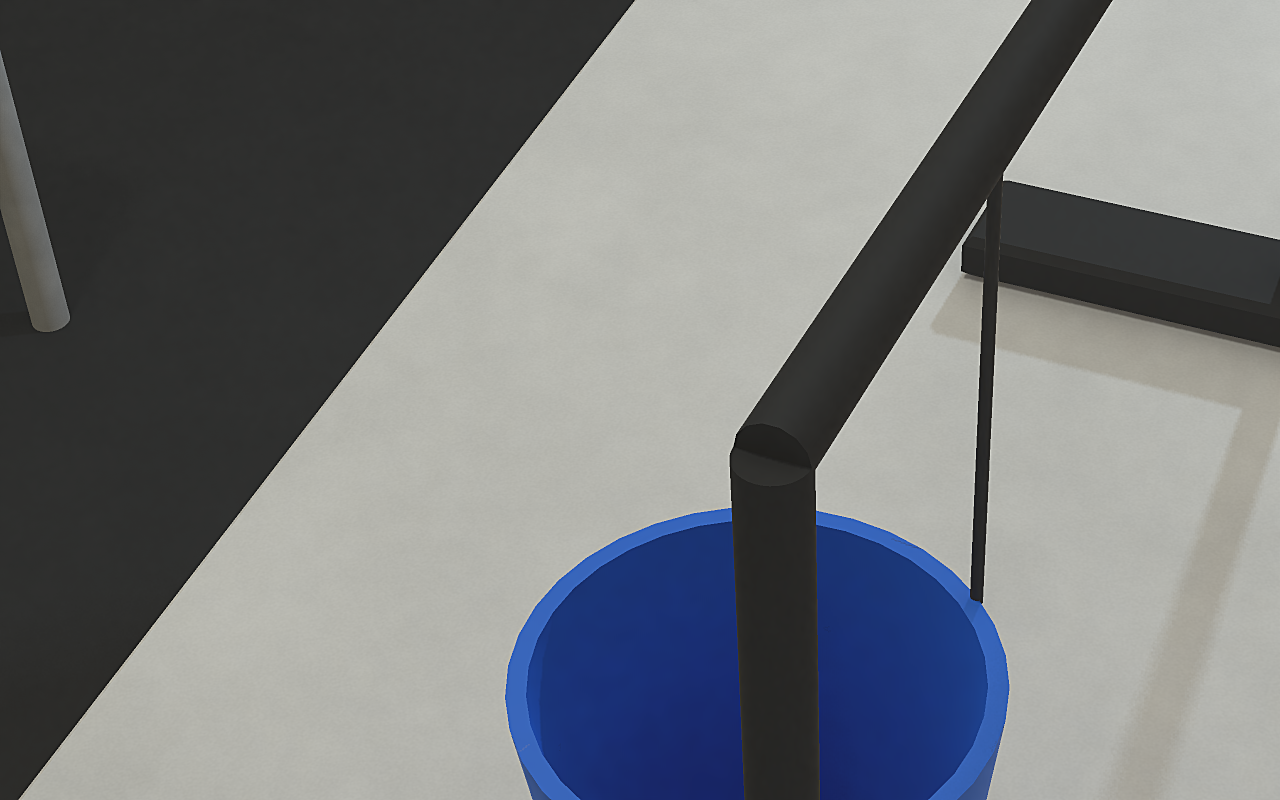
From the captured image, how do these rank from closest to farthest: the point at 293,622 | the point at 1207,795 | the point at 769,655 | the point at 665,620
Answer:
the point at 769,655 < the point at 665,620 < the point at 1207,795 < the point at 293,622

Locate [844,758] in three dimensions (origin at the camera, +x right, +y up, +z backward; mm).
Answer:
(33, -58, -391)

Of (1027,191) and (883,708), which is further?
(1027,191)

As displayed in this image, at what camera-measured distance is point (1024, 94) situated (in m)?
0.30

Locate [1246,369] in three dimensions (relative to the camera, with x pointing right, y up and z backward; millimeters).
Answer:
(144, 7, -575)

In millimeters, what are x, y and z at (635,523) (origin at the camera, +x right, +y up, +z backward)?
(-1, -28, -546)

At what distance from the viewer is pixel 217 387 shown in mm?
1723

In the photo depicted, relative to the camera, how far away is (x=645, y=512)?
0.55 m

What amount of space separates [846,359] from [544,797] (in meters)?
0.10

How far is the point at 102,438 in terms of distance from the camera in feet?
5.54

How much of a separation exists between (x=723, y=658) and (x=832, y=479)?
0.17 meters

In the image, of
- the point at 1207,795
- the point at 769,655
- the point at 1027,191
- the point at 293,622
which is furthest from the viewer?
the point at 1027,191

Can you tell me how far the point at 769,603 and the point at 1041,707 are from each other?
24.8cm

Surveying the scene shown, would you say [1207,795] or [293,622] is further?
[293,622]

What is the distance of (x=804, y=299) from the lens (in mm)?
605

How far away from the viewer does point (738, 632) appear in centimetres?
26.9

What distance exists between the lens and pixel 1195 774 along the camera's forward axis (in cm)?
48.0

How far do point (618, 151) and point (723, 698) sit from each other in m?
0.30

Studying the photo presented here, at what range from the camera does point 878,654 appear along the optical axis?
37.5 centimetres

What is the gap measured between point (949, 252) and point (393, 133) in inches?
67.31

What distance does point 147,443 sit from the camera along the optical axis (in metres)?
1.68
